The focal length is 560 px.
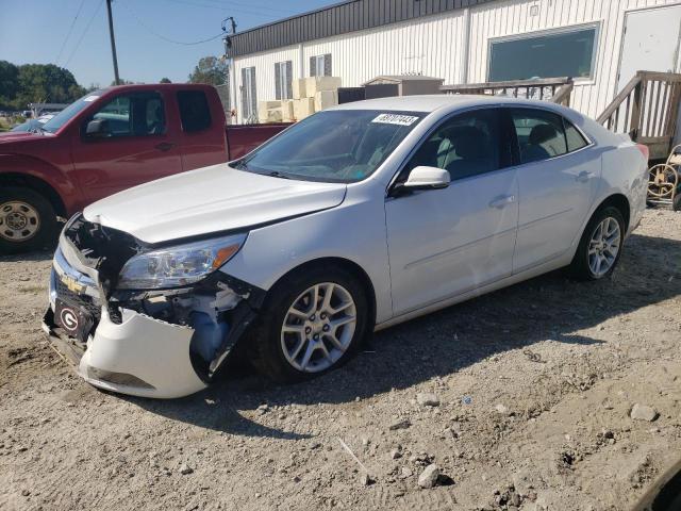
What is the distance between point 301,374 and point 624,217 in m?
3.45

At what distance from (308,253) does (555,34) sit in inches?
380

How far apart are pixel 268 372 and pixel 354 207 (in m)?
1.06

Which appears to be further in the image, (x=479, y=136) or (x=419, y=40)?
(x=419, y=40)

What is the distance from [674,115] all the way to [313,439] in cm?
917

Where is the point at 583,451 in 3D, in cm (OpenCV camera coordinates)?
(117, 95, 271)

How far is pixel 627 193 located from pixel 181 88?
202 inches

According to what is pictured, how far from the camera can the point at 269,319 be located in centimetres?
299

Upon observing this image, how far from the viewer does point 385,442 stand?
2762mm

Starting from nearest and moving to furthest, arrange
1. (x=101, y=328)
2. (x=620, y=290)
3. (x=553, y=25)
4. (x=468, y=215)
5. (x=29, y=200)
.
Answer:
(x=101, y=328) → (x=468, y=215) → (x=620, y=290) → (x=29, y=200) → (x=553, y=25)

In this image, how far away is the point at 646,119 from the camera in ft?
30.4

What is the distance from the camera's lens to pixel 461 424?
9.56 feet

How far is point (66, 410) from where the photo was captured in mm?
3029

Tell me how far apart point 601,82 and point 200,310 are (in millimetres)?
9564

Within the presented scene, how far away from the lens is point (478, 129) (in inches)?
159

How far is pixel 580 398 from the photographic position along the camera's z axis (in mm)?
3176

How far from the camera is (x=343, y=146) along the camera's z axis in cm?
392

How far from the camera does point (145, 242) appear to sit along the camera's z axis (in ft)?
9.70

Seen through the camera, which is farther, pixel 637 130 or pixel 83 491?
pixel 637 130

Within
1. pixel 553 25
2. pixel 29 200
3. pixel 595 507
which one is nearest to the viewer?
pixel 595 507

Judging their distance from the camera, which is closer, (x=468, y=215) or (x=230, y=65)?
(x=468, y=215)

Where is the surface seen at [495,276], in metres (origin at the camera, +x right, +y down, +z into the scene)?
(1.12, 0.15, 4.07)

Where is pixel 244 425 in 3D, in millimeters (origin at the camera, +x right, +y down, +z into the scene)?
(-497, 876, 2896)
